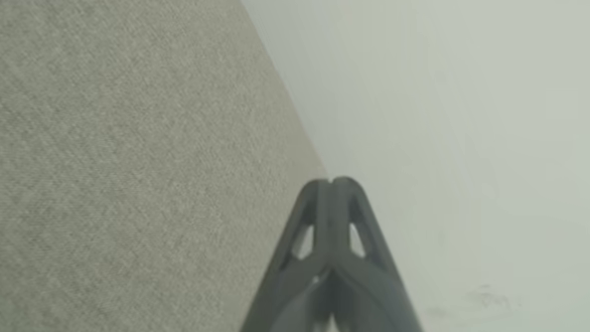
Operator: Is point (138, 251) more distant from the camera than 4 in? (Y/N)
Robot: Y
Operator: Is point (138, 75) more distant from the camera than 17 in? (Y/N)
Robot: N
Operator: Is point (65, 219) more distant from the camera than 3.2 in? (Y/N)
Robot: Y
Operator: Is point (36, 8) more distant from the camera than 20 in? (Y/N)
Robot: N
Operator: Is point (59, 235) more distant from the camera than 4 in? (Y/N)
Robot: Y
